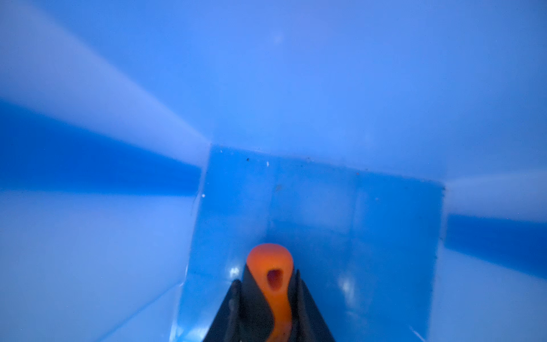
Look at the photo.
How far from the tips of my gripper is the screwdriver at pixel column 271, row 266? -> That's about 21 millimeters.
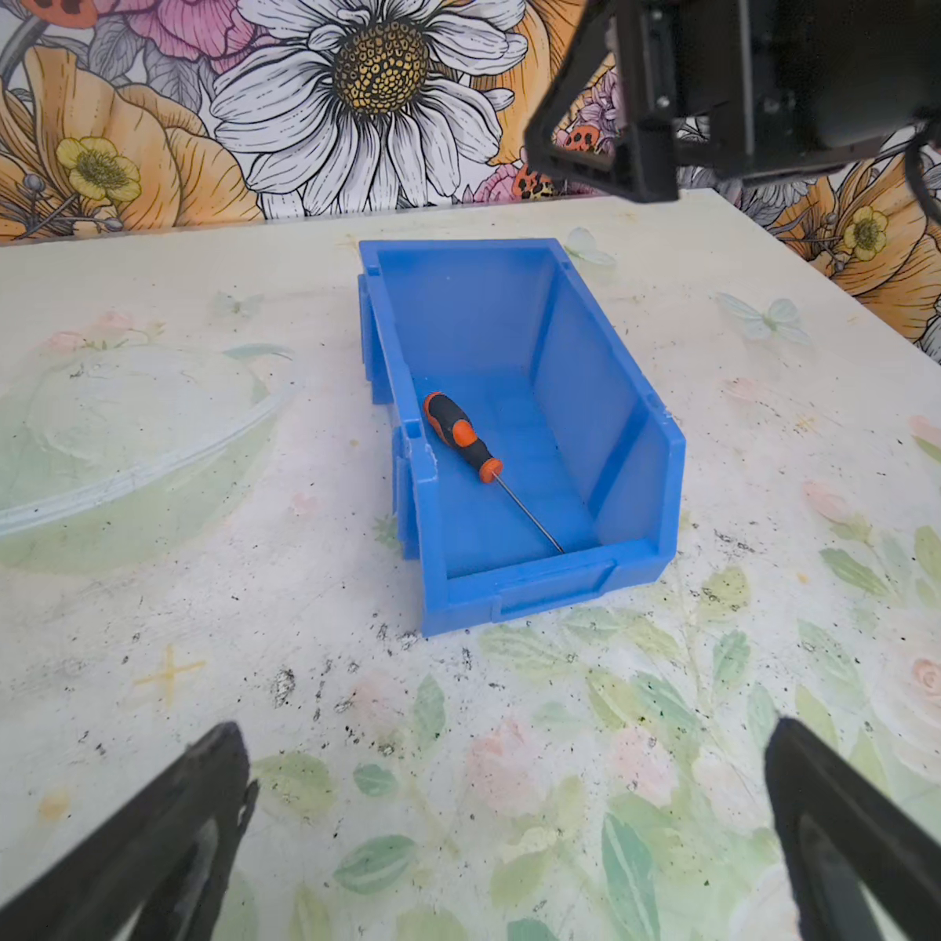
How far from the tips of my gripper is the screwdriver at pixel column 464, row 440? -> That's about 315 millimeters.
